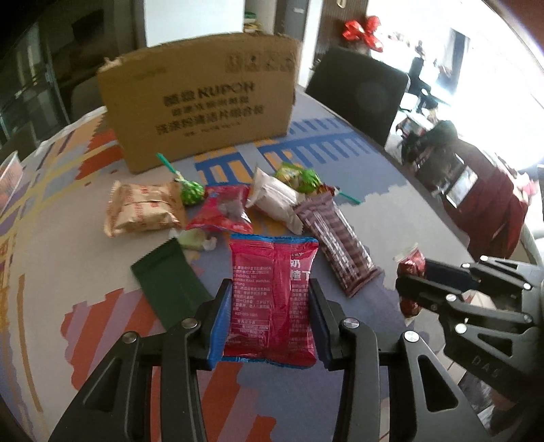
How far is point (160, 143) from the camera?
0.210 m

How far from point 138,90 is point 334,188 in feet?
0.754

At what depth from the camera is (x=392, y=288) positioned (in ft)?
0.560

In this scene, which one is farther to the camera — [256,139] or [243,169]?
[256,139]

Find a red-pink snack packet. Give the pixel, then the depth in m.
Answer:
[272, 296], 0.110 m

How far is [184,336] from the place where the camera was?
0.069m

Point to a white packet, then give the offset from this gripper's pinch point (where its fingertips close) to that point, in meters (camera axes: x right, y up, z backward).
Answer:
(275, 201), offset (0.006, 0.061, -0.051)

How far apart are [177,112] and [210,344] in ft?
0.741

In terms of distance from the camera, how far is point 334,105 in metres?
0.645

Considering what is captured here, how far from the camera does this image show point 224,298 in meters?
0.098

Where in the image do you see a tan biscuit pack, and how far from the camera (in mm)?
[143,211], 163 mm

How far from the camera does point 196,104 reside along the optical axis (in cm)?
19.0

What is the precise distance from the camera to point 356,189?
24.0cm

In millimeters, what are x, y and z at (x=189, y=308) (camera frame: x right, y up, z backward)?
(-61, -59, -143)

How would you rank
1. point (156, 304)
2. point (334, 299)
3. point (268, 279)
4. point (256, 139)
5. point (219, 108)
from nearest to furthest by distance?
point (268, 279) → point (156, 304) → point (334, 299) → point (219, 108) → point (256, 139)

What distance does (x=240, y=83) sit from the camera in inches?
7.47

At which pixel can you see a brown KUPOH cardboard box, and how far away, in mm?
(201, 109), 198 mm

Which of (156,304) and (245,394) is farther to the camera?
(156,304)

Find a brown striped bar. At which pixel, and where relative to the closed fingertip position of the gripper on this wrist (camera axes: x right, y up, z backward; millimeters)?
(335,238), offset (58, 28, -46)

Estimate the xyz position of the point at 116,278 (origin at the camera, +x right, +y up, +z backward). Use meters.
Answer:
(-0.145, -0.045, -0.156)

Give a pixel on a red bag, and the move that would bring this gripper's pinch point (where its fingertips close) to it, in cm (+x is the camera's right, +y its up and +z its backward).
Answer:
[224, 211], offset (-3.6, 5.1, -3.8)

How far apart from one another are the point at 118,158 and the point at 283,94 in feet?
0.861

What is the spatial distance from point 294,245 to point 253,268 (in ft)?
0.089
